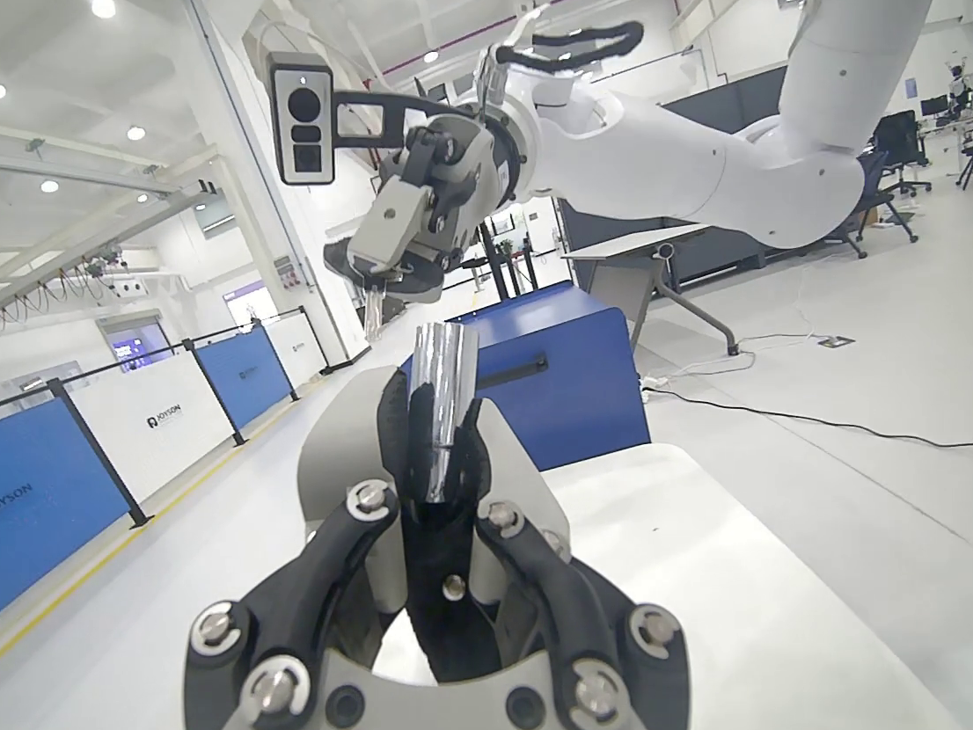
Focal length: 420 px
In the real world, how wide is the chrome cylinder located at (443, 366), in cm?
About 1.6 centimetres.
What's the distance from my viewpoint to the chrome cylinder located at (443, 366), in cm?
About 12.5 centimetres.
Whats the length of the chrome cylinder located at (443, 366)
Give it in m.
About 0.052 metres.
